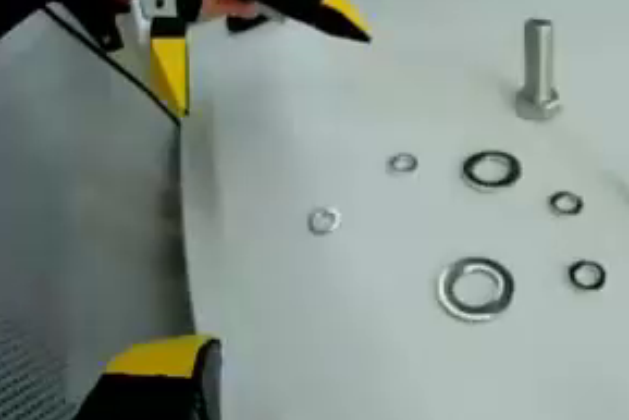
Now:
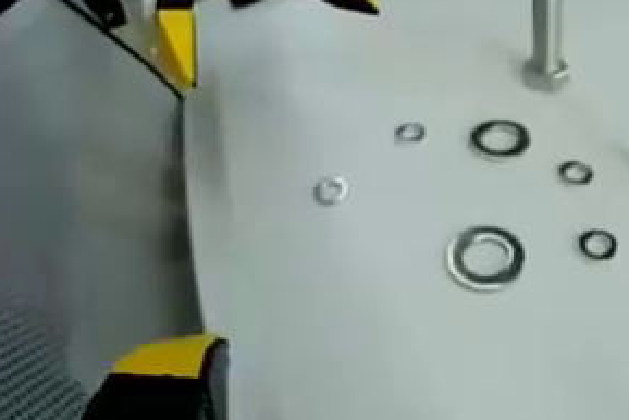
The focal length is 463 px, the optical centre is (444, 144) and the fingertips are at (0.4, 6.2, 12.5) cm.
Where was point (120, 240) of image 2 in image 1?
[118, 265]
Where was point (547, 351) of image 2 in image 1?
[536, 380]
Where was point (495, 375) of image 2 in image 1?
[485, 403]
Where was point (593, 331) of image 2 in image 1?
[581, 360]
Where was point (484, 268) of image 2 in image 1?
[475, 299]
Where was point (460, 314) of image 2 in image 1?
[453, 344]
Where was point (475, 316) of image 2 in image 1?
[467, 346]
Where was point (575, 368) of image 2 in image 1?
[564, 397]
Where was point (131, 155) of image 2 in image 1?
[129, 180]
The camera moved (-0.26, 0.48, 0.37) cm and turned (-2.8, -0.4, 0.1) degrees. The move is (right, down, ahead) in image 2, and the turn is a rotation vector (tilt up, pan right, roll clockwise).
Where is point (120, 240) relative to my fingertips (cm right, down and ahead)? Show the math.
Match in image 1: (118, 265)
Lens distortion: too large to triangulate
Depth ≈ 19.7 cm
Right of the camera ≈ -17.1 cm
Down from the camera ≈ 5.1 cm
Offset = (right, down, depth) − fingertips = (-17.1, 5.1, 19.7) − (0.4, 6.2, 12.5) = (-17.5, -1.1, 7.2) cm
Between the fingers? no
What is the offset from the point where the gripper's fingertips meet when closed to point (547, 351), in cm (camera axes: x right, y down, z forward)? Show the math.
Match in image 1: (536, 380)
Lens distortion: too large to triangulate
Depth ≈ 16.7 cm
Right of the camera ≈ 4.1 cm
Down from the camera ≈ 8.2 cm
Offset = (right, down, depth) − fingertips = (4.1, 8.2, 16.7) − (0.4, 6.2, 12.5) = (3.7, 2.0, 4.2) cm
Between the fingers? no
